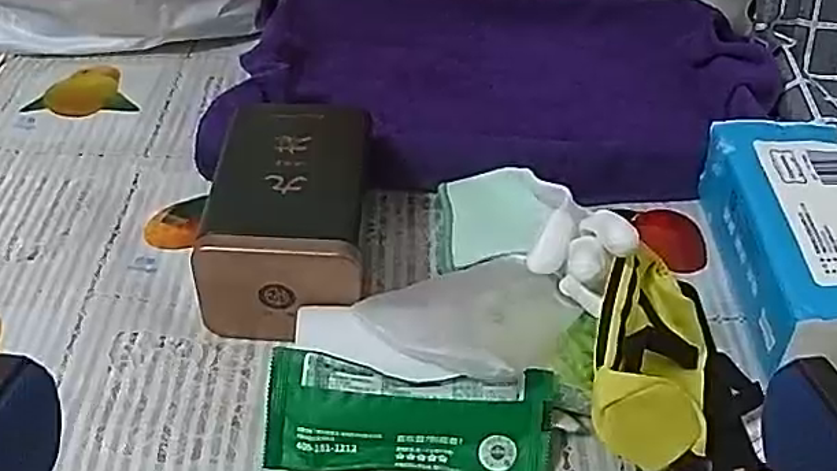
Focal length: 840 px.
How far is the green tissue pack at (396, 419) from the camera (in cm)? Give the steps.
True size ≈ 12.8 cm
Opposite edges: (266, 408), (555, 433)
Size in the image = √((555 - 266)² + (433 - 408)²) = 290 px
Distance = focal length × true size / size in the image = 840 × 12.8 / 290 = 37.1 cm
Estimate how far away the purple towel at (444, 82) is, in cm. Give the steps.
True size ≈ 37.1 cm
Opposite edges: (241, 69), (780, 104)
Size in the image = √((780 - 241)² + (104 - 69)²) = 540 px
Distance = focal length × true size / size in the image = 840 × 37.1 / 540 = 57.7 cm
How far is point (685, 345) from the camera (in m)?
0.39
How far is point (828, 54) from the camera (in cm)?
60.7
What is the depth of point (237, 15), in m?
0.63
